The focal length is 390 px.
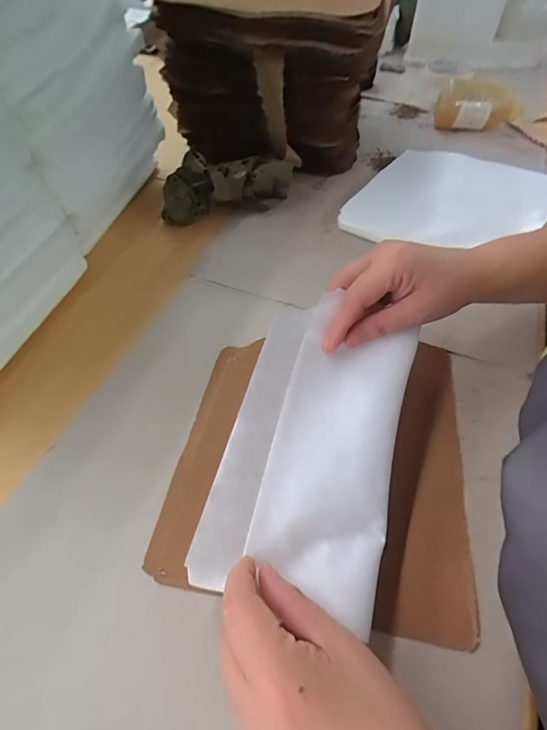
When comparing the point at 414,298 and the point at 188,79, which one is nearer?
the point at 414,298

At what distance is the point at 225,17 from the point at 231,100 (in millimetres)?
80

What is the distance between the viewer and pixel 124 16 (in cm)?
41.3

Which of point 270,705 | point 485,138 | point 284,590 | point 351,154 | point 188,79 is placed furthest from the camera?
point 485,138

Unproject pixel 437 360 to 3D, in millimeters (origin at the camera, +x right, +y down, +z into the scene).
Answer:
(156, -4, 371)

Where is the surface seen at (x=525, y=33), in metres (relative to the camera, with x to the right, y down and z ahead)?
(0.490, -0.645, 0.759)

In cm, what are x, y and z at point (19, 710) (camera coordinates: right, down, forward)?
(-15.3, 20.8, 23.5)

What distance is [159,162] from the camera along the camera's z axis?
0.534 metres

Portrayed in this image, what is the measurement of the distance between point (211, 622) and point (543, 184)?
24.49 inches

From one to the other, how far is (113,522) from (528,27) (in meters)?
1.091

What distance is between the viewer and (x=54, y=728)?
231 mm

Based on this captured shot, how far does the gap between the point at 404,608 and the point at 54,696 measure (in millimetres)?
227

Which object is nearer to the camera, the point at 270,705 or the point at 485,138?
the point at 270,705

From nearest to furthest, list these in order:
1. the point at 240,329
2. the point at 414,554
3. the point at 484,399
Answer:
the point at 414,554 → the point at 484,399 → the point at 240,329

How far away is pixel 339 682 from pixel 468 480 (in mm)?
187

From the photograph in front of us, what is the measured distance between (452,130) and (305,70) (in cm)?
34.3

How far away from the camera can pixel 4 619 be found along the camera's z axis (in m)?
0.261

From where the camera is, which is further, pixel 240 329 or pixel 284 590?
pixel 240 329

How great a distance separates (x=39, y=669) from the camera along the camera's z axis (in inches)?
9.81

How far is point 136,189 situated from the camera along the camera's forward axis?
0.510 meters

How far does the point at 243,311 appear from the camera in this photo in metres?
0.411

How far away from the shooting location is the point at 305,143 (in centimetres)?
49.6

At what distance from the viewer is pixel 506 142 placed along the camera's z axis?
1.982 ft
